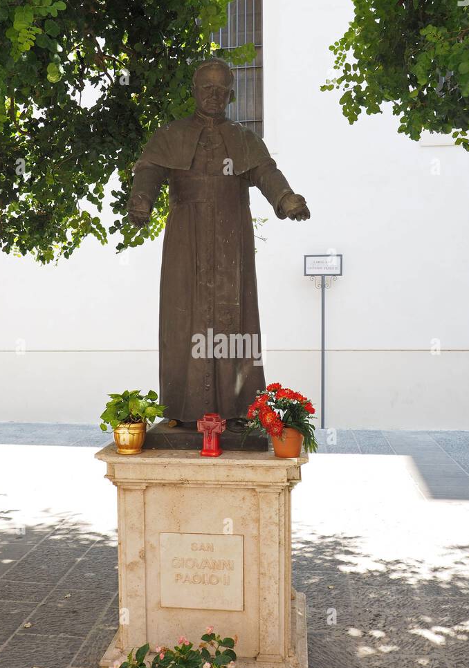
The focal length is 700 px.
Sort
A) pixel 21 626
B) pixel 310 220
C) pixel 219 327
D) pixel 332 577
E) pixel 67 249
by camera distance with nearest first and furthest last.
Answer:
pixel 219 327 < pixel 21 626 < pixel 332 577 < pixel 67 249 < pixel 310 220

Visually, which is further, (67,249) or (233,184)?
(67,249)

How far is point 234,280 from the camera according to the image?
3.43 m

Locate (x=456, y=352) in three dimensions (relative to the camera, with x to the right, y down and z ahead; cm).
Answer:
(348, 29, 1101)

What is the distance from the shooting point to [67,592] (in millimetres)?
4629

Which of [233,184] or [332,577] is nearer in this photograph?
[233,184]

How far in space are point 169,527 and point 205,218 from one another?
149 cm

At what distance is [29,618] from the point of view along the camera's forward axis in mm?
4220

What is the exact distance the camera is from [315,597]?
15.1ft

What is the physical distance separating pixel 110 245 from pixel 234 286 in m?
8.69

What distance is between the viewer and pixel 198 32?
522 cm

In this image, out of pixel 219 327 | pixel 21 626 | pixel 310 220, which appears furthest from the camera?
pixel 310 220

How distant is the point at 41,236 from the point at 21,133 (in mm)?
873

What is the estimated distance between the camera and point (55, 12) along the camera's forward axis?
3.10m

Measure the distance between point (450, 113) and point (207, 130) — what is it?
5.89ft

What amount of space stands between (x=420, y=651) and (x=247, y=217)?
8.35ft

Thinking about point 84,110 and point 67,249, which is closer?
point 84,110

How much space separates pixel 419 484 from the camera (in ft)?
24.7

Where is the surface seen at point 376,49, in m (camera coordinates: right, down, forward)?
(0.96, -1.92, 4.89)

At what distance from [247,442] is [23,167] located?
139 inches

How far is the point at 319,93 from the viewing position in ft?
36.6

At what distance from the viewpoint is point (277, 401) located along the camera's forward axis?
3.17m

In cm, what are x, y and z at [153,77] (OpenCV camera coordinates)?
(-59, -185, 520)
